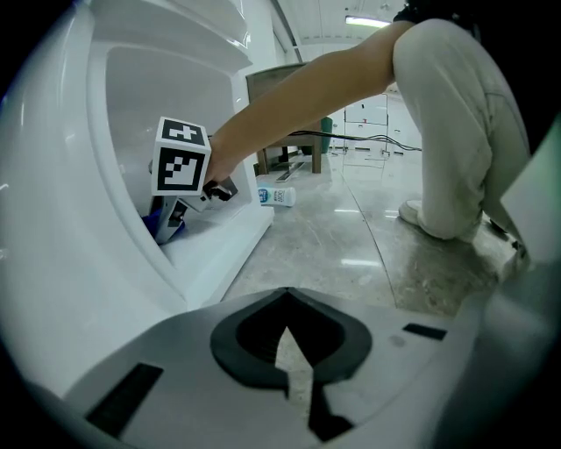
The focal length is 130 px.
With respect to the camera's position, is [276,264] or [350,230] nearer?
[276,264]

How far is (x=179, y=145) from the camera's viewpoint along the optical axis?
0.107 metres

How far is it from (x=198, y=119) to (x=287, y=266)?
1.298ft

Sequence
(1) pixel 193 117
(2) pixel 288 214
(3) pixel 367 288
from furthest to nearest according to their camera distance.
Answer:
(2) pixel 288 214 → (1) pixel 193 117 → (3) pixel 367 288

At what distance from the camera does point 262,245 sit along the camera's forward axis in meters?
0.310

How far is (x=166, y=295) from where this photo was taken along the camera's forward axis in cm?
11.0

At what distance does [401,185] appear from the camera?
1.970ft

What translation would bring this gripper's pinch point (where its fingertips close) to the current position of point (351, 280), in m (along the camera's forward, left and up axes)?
(0.094, -0.111, -0.044)

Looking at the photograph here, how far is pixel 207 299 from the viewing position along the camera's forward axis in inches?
5.86

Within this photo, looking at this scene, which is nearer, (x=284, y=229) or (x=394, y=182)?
(x=284, y=229)

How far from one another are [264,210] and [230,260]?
0.180m

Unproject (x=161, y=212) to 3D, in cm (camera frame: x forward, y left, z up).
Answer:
(16.5, 18.9, 1.8)

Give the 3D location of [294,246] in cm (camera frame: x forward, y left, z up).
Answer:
(29.4, -2.7, -5.1)

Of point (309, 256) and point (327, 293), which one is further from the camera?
point (309, 256)

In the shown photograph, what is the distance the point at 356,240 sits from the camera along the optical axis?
11.20 inches

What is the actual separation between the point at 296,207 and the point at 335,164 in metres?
1.035

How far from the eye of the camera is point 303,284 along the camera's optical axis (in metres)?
0.211

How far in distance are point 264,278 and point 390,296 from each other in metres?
0.218

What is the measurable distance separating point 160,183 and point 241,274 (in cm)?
19.9

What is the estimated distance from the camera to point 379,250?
9.76 inches

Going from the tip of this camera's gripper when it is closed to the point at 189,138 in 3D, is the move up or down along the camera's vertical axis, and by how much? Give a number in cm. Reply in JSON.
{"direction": "up", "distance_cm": 15.5}

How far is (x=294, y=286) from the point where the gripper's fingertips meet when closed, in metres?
0.113

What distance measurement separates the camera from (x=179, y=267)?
0.162 metres

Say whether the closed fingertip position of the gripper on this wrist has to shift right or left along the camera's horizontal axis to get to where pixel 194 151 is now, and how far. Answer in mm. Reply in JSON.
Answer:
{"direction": "left", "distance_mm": 108}

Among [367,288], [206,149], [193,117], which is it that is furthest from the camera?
[193,117]

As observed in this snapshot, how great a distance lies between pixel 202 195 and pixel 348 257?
11.12 inches

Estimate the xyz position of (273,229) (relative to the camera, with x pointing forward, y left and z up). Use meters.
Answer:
(0.360, 0.025, -0.014)
